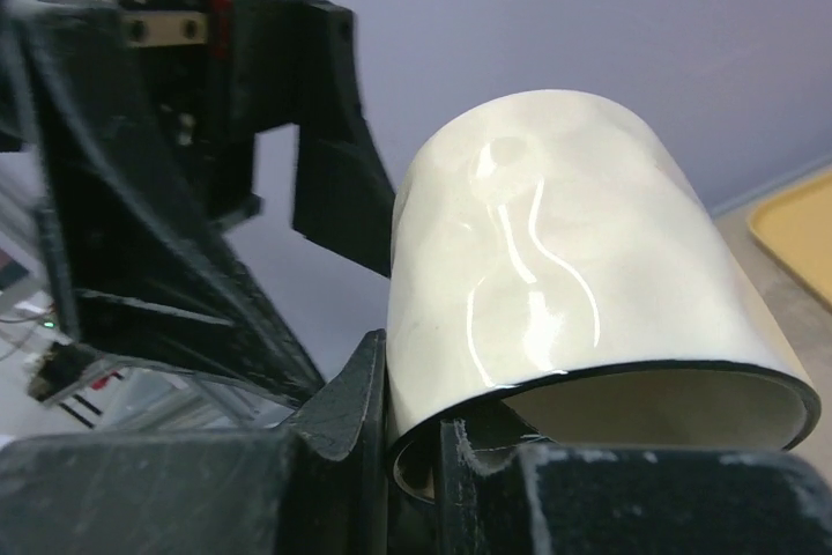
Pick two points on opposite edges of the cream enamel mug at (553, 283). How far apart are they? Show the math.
Real span ≈ 6.9 cm
Edge pixels: (390, 306), (733, 259)
Apparent span = √((733 - 390)² + (306 - 259)²) = 346 px
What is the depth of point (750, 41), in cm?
47.0
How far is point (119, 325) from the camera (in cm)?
15.6
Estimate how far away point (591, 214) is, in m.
0.092
